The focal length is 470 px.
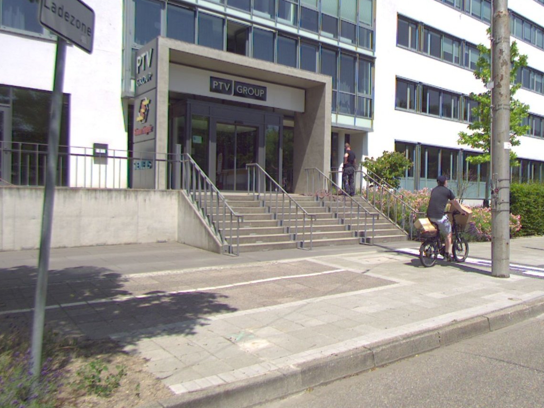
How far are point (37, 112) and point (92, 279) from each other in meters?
14.4

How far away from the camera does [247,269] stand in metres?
8.58

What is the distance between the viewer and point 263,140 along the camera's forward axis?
17.1 m

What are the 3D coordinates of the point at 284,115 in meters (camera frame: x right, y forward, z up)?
(0.53, 18.66, 3.36)

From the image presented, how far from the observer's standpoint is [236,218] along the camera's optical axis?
12024 millimetres

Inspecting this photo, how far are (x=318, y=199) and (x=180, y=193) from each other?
4243mm

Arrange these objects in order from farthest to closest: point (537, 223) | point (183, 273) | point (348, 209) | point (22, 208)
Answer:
point (537, 223), point (348, 209), point (22, 208), point (183, 273)

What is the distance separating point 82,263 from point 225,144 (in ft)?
36.4

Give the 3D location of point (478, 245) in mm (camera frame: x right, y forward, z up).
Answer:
(5643, 12275, -1086)

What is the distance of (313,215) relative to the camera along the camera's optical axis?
37.2ft

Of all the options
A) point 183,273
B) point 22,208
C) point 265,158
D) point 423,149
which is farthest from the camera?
point 423,149

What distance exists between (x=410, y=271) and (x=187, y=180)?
6.35m

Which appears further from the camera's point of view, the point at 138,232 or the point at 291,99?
the point at 291,99

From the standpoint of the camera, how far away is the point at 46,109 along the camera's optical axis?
19788mm

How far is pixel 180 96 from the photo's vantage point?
16541 mm

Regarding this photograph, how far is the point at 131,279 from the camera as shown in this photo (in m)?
7.72

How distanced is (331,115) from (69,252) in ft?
33.7

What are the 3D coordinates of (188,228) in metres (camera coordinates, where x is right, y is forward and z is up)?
(-2.03, 12.07, -0.58)

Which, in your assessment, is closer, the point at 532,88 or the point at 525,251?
the point at 525,251

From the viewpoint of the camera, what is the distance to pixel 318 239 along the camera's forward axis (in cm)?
1208

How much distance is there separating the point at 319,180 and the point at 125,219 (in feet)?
25.4

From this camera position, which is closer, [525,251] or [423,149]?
[525,251]

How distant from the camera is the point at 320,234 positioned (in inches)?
492
